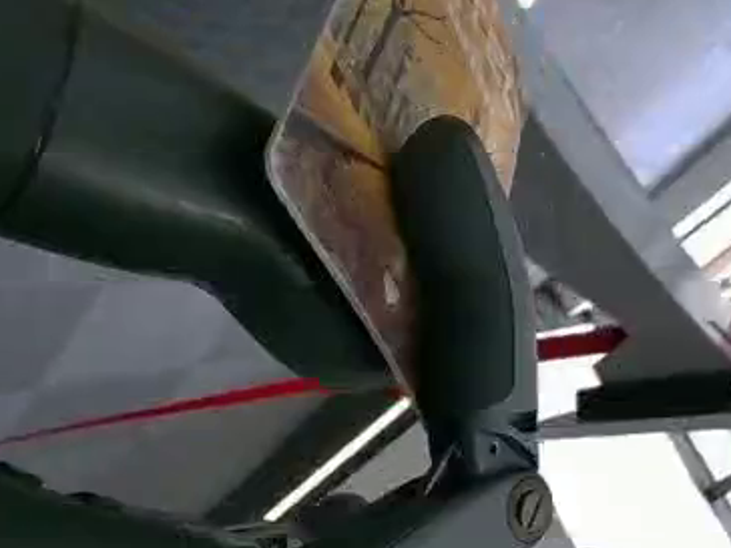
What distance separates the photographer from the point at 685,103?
317.2cm

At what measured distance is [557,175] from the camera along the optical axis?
125.9 cm

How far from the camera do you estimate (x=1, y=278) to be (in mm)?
2096

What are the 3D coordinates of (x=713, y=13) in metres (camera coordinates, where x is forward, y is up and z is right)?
(2.650, 0.807, 1.081)

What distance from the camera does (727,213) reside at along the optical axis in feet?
13.216

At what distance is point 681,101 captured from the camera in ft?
10.315

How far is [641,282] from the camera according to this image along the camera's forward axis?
1146mm

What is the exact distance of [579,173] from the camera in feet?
4.105

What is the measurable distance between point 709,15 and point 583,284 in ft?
5.922

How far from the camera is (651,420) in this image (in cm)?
103.5

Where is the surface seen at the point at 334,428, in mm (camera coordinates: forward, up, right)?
(4097, -735, -135)

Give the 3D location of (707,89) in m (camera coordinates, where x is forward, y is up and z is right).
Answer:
(3.166, 0.686, 1.276)

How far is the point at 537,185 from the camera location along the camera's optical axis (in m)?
1.283
